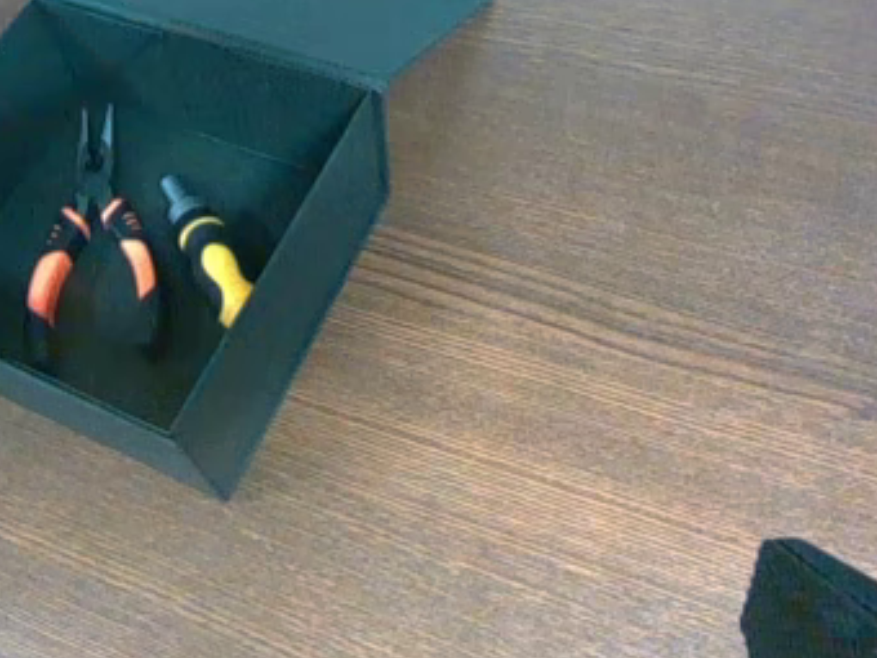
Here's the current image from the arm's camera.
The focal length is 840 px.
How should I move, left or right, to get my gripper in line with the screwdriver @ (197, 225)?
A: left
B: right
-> A
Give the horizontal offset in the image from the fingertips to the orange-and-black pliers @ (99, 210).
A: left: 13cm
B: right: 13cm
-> A
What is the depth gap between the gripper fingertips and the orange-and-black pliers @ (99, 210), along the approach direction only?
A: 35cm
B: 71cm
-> A
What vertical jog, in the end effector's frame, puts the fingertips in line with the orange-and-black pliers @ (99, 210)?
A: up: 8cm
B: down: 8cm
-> B
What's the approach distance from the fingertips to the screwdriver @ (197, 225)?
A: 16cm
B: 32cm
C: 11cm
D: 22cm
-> B
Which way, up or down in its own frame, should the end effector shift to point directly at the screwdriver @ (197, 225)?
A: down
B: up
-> A
